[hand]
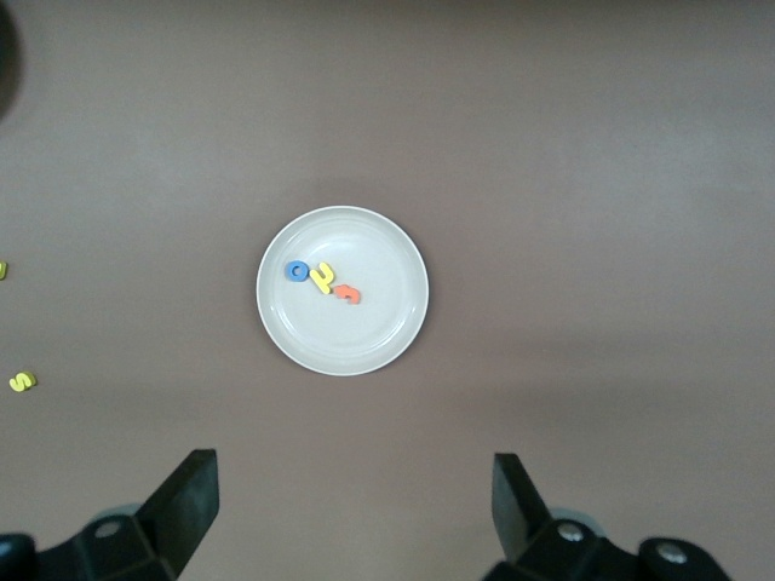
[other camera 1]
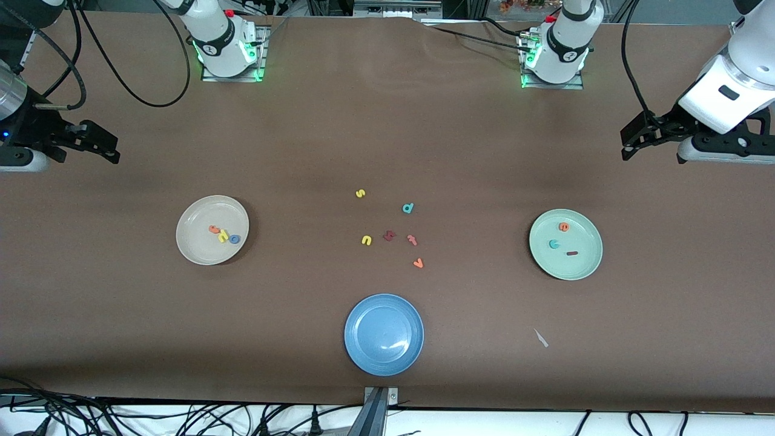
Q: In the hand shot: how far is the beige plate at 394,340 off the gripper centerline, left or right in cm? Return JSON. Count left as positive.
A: {"left_cm": -1.9}
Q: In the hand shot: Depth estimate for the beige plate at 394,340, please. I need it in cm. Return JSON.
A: {"result_cm": 56.3}
